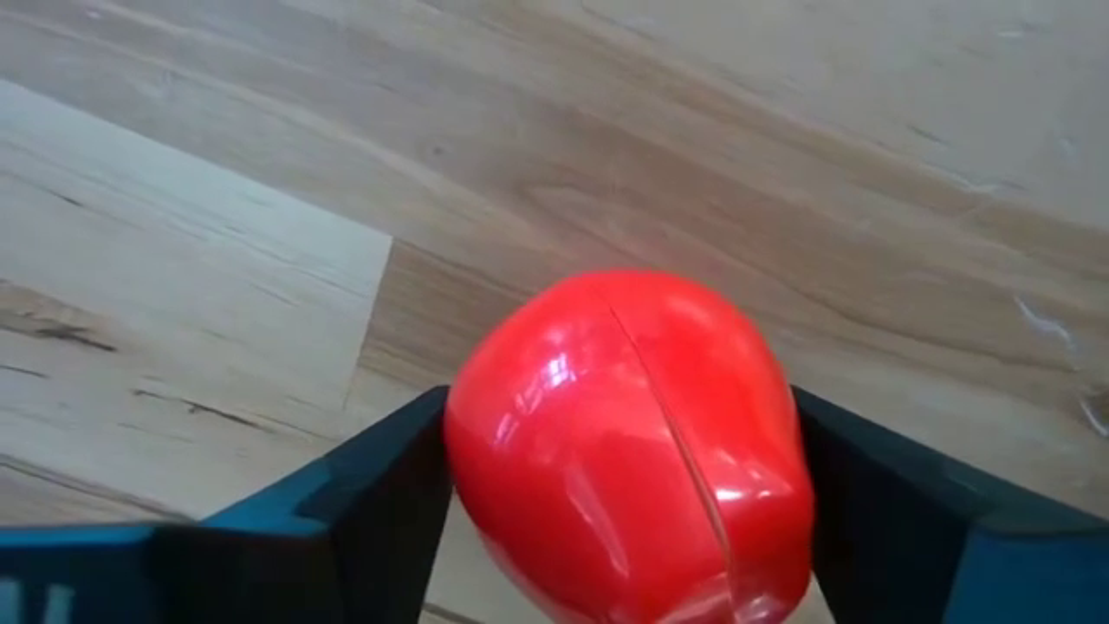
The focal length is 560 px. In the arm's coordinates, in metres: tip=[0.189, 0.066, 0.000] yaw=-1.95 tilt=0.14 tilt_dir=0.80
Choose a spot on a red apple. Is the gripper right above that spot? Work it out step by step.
Red apple: pixel (633, 442)
Going straight down, the gripper lands at: (621, 410)
Offset right in the image ≈ 0.002 m
Offset up in the image ≈ 0.012 m (measured parallel to the ground, though from here the point appears below the landing spot)
Image right, in the arm's axes = (cos(yaw), sin(yaw)) = (cos(-1.95), sin(-1.95)) = (-0.370, -0.929)
Image up, in the arm's axes = (-sin(yaw), cos(yaw)) = (0.929, -0.370)
Move = offset right × image right + offset up × image up = 0.002 × (-0.370, -0.929) + 0.012 × (0.929, -0.370) = (0.010, -0.006) m
New position = tip + move = (0.189, 0.066) + (0.010, -0.006) = (0.199, 0.060) m
Length of the move = √(0.010² + (-0.006)²) = 0.012 m
Lined up (within 0.02 m)? 0.012 < 0.02, so yes
